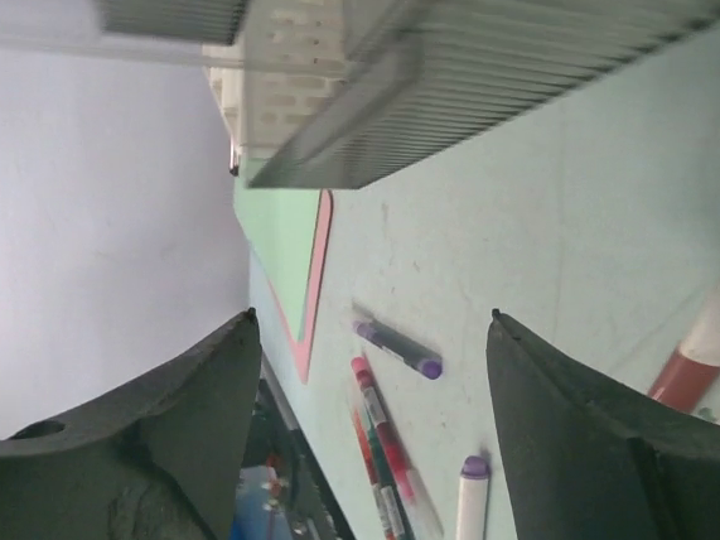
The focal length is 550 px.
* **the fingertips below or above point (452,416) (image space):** above
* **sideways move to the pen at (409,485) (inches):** right 0.8
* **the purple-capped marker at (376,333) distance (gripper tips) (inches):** 8.6
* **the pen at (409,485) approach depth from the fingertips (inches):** 0.7
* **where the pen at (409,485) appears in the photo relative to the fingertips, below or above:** below
